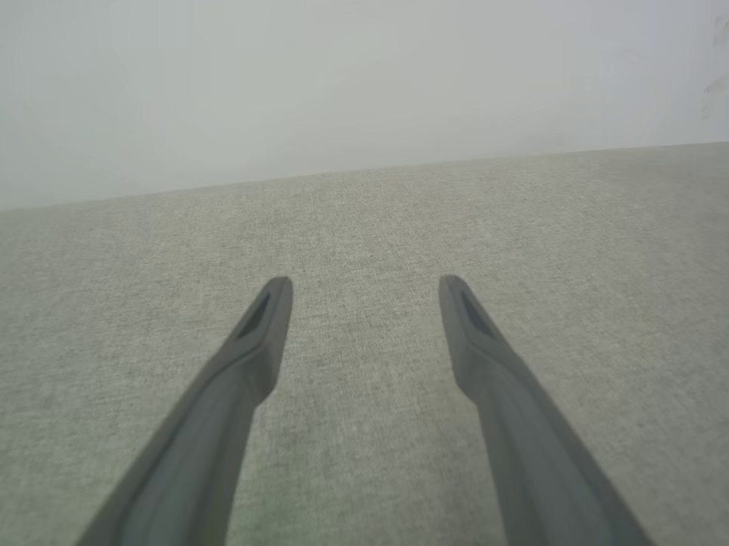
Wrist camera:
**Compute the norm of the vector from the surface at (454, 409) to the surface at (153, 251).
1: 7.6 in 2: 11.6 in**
1

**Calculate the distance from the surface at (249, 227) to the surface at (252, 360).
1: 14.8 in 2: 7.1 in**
2

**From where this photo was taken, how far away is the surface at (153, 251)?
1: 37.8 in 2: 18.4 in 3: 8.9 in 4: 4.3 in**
3

